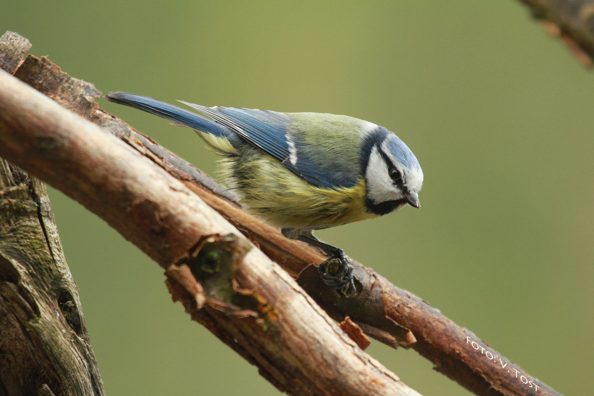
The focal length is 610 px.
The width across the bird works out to 45mm.
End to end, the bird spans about 115mm.
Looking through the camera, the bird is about 212mm away.
